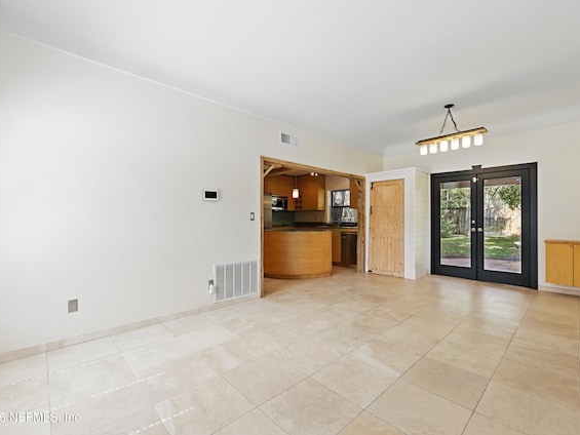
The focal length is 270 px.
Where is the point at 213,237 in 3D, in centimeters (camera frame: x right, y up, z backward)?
(-108, -29, -385)

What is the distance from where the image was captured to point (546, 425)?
5.30 feet

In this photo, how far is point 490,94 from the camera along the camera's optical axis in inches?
140

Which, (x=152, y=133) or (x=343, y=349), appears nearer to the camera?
(x=343, y=349)

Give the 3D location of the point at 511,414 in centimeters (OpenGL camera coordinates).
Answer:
(144, -128, -171)

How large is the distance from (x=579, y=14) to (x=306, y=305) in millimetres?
4067

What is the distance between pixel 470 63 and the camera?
2839mm

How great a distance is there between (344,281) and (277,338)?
9.54 ft

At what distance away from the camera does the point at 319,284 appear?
524 centimetres

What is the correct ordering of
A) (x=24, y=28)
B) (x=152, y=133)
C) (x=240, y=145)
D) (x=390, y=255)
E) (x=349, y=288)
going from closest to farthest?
(x=24, y=28), (x=152, y=133), (x=240, y=145), (x=349, y=288), (x=390, y=255)

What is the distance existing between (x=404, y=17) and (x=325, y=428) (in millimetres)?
3081

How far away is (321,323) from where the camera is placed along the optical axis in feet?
10.7

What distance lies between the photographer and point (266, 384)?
2.09 m

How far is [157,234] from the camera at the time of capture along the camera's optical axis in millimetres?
3339

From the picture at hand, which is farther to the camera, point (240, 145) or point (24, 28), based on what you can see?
point (240, 145)

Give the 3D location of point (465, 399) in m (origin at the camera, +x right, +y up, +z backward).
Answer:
(1.24, -1.28, -1.87)

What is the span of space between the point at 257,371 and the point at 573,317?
13.5 feet

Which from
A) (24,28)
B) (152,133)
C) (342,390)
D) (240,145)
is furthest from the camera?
(240,145)

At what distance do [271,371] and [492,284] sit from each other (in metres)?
5.07

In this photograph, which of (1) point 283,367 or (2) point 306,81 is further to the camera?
(2) point 306,81

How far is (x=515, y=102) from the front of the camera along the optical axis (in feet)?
12.4

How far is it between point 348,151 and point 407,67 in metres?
3.17

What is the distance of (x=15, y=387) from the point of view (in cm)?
212
